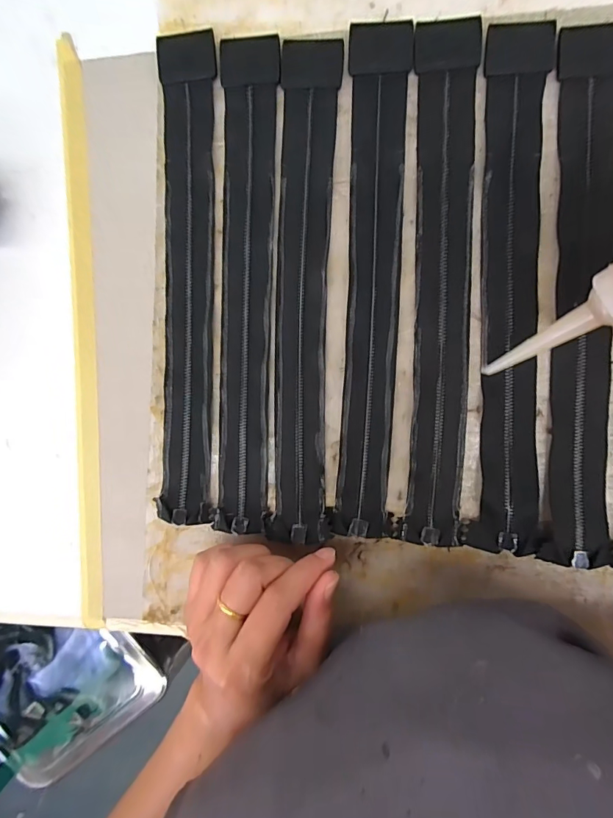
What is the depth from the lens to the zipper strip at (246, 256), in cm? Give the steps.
Opposite edges: (249, 37), (246, 532)
Actual size parallel to the image plane ~ 30.5 cm
Size in the image = sqrt((249 - 246)**2 + (532 - 37)**2) = 495 px
Focal length ~ 420 px
Depth = focal length * actual size / size in the image = 420 * 30.5 / 495 = 25.9 cm
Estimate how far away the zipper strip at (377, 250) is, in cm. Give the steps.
Opposite edges: (381, 22), (364, 536)
Actual size parallel to the image plane ~ 30.6 cm
Size in the image = sqrt((381 - 364)**2 + (536 - 22)**2) = 514 px
Depth = focal length * actual size / size in the image = 420 * 30.6 / 514 = 25.0 cm
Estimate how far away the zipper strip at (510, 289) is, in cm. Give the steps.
Opposite edges: (520, 23), (503, 548)
Actual size parallel to the image plane ~ 29.8 cm
Size in the image = sqrt((520 - 503)**2 + (548 - 23)**2) = 525 px
Depth = focal length * actual size / size in the image = 420 * 29.8 / 525 = 23.8 cm
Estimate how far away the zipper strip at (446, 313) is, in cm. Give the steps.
Opposite edges: (449, 19), (436, 544)
Actual size parallel to the image plane ~ 30.5 cm
Size in the image = sqrt((449 - 436)**2 + (544 - 19)**2) = 525 px
Depth = focal length * actual size / size in the image = 420 * 30.5 / 525 = 24.4 cm
